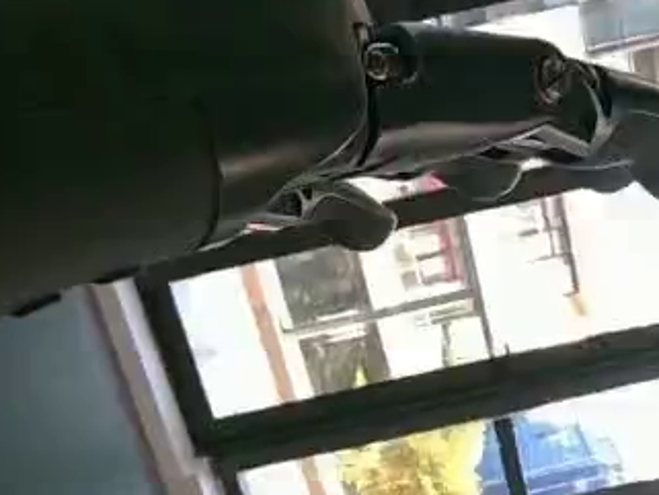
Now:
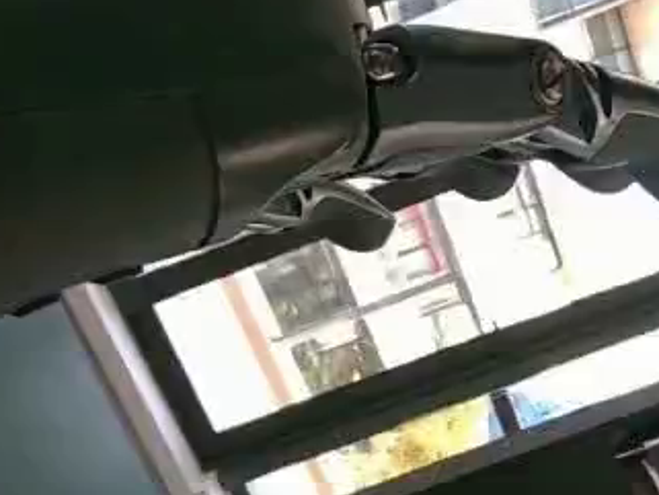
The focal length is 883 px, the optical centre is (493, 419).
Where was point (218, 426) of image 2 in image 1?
[218, 412]
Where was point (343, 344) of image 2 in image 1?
[351, 339]
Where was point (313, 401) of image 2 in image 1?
[315, 401]
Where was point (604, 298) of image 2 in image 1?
[619, 339]
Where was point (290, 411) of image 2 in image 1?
[292, 408]
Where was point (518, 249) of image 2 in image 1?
[536, 269]
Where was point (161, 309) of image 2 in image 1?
[177, 288]
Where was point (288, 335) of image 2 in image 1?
[298, 328]
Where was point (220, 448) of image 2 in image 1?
[217, 436]
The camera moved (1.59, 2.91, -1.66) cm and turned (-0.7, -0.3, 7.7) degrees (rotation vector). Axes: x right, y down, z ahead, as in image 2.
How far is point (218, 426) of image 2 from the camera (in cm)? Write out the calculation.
Match in image 1: (218, 412)
Lens distortion: small
With the camera's turn undone = (218, 412) rotated by (0.7, 0.3, -7.7) degrees = (224, 438)
Shift in y = 438 − 426 = 12 px
Pixels from centre = 438 − 419 = 19 px
Depth = (focal length × move down − pixels from centre × move ahead) ÷ shift = (883 × 2.91 − 19 × (-1.66)) ÷ 12 = (2569.53 − (-31.54)) ÷ 12 = 2601.07 ÷ 12 = 216.8 cm
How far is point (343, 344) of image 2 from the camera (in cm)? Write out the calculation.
Match in image 1: (351, 339)
Lens distortion: small
With the camera's turn undone = (351, 339) rotated by (0.7, 0.3, -7.7) degrees = (345, 348)
Shift in y = 348 − 344 = 4 px, too small to triangulate
Estimated depth ≈ 214.5 cm
